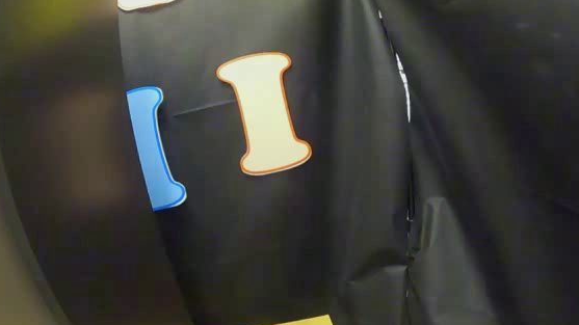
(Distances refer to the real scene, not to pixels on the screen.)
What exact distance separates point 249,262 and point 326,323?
0.800 feet

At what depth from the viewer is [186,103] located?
697mm

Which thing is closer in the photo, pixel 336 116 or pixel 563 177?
pixel 563 177

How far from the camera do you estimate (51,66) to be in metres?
0.272

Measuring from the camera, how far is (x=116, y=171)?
0.411 metres

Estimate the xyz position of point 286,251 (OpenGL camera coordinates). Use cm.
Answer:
(-0.7, -24.1, -77.0)

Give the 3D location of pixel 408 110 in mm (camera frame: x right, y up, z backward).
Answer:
(273, 144, -738)

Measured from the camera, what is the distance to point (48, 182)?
0.249 metres

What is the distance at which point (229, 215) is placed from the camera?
724 millimetres

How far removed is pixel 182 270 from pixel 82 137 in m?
0.474

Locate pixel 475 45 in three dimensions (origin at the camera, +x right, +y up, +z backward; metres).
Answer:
(0.307, 0.238, -0.469)

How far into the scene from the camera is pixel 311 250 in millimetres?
794

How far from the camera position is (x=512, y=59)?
0.396 metres

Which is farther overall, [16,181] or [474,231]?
[474,231]

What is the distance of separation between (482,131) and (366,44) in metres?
0.388

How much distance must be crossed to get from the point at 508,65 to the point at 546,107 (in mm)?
95

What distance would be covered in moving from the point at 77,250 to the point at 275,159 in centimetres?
52.6

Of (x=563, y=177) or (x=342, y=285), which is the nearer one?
(x=563, y=177)

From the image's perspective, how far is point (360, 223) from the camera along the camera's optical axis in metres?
0.781

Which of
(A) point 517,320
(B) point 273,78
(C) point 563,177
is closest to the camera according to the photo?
(C) point 563,177

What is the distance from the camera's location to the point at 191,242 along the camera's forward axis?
69.7 centimetres

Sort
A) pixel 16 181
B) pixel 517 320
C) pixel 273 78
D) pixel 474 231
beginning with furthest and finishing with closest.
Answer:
pixel 273 78 → pixel 474 231 → pixel 517 320 → pixel 16 181

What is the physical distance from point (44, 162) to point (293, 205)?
1.928 feet
